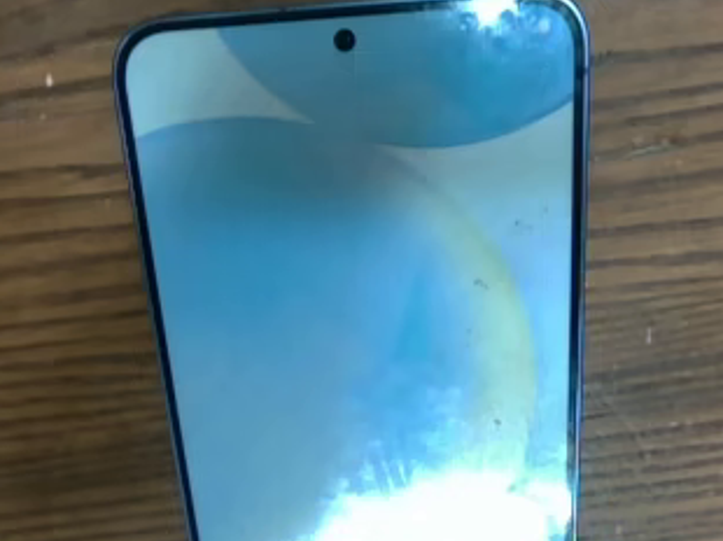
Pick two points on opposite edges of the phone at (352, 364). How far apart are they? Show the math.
Actual size ≈ 7.5 cm
Endpoints: (164, 368), (579, 361)
Apparent size = √((579 - 164)² + (368 - 361)²) = 415 px
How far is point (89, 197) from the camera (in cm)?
13.6
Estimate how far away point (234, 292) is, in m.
0.133
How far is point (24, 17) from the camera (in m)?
0.126
